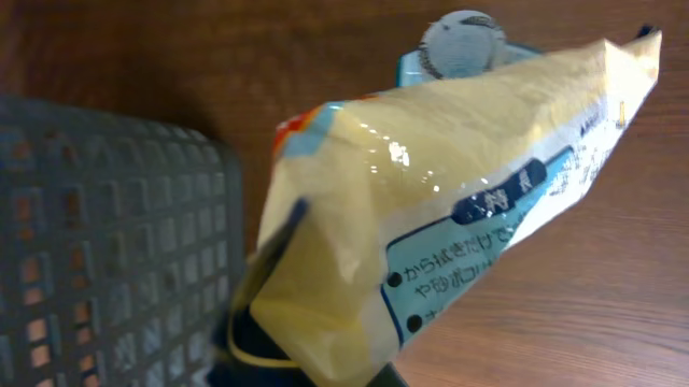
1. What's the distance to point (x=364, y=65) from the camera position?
Point (x=364, y=65) appears at a camera distance of 320 millimeters.
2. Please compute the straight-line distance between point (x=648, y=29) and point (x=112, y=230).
Straight-line distance, point (x=648, y=29) to point (x=112, y=230): 390 millimeters.
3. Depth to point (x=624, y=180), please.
The estimated depth of point (x=624, y=180) from the camera is 256 millimeters.
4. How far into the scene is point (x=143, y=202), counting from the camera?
The camera is separated from point (x=143, y=202) by 253 millimeters.
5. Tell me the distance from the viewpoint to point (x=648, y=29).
Point (x=648, y=29) sits 239 millimeters from the camera.
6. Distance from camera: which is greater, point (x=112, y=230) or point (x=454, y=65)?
Between point (x=112, y=230) and point (x=454, y=65), the object deeper in the scene is point (x=112, y=230).
